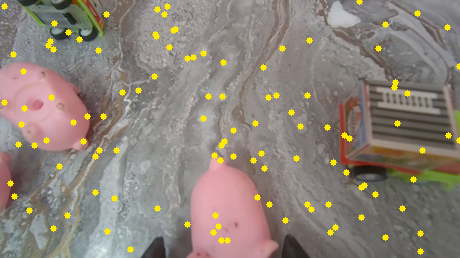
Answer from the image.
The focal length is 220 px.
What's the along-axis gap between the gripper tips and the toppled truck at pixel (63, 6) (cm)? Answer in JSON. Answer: {"answer_cm": 8.4}
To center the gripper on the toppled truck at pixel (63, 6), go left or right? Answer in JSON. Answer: {"answer": "left"}
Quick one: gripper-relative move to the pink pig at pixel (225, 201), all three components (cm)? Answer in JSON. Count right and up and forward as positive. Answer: {"right_cm": 0.1, "up_cm": 2.4, "forward_cm": 0.2}
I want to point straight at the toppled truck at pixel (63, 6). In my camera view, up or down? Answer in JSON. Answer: {"answer": "up"}
